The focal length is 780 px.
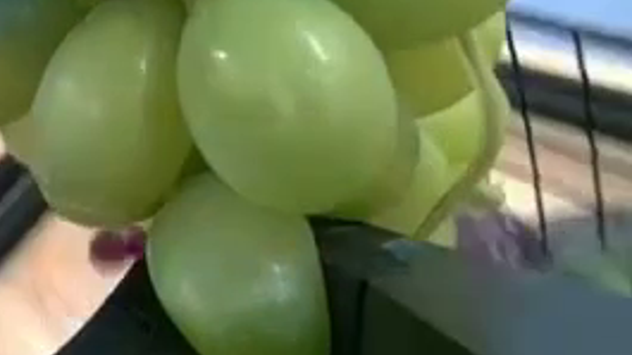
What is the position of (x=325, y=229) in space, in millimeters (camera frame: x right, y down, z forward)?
(1, 5, 86)

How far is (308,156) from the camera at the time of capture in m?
0.076

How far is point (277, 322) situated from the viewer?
0.237 feet

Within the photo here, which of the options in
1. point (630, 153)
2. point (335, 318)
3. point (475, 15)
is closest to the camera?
point (335, 318)

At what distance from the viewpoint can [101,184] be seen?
0.082 meters

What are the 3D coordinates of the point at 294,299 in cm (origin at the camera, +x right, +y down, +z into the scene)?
(-0.2, 1.1, 7.4)

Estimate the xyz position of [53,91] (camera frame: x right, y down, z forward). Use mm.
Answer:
(-29, -9, 81)

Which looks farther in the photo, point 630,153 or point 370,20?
point 630,153

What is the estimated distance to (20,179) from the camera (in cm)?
57.1

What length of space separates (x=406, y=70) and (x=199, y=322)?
45mm

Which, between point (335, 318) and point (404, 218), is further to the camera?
point (404, 218)

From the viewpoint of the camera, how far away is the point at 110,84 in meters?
0.079

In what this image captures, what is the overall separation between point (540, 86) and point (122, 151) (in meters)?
0.385

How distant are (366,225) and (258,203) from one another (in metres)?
0.016

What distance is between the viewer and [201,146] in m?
0.080

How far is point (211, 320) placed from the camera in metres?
0.070

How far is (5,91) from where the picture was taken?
87 mm

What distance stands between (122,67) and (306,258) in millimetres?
27

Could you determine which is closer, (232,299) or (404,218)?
(232,299)

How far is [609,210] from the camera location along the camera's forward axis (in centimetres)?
38.9

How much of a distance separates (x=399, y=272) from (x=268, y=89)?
0.021 metres

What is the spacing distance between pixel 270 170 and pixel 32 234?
51.4 cm

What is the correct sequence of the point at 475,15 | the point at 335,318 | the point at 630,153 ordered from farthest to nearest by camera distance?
the point at 630,153, the point at 475,15, the point at 335,318
